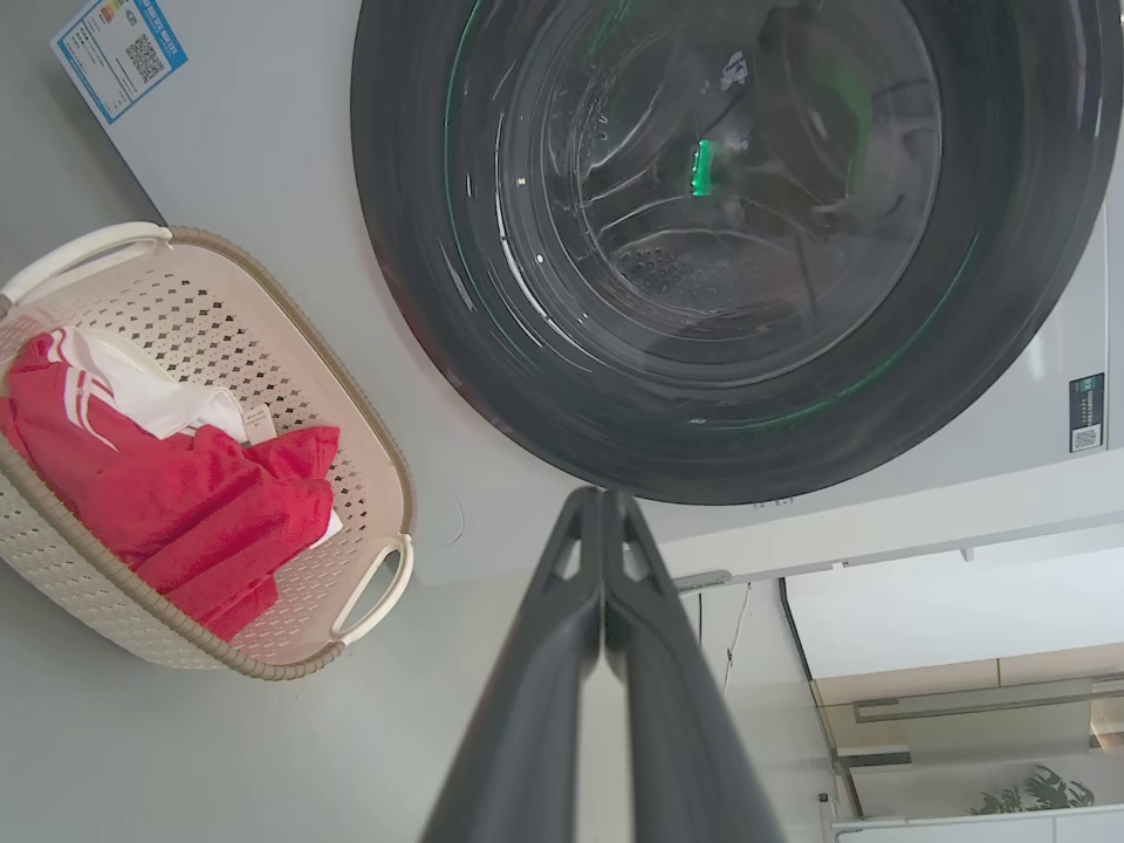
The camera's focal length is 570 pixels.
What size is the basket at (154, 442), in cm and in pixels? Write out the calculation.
Actual size ≈ 27.0 cm
Edges: (14, 278), (336, 656)
Apparent size = √((336 − 14)² + (656 − 278)²) = 497 px
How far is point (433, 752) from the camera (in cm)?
60.8
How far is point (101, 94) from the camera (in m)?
0.410
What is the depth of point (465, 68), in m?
0.357
